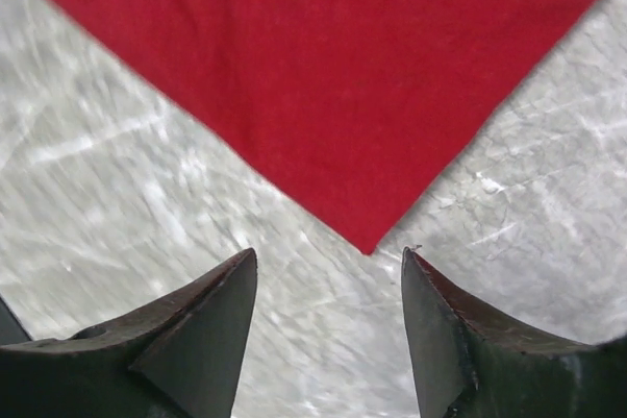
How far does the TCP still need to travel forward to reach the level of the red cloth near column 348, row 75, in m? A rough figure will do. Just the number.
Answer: 0.12
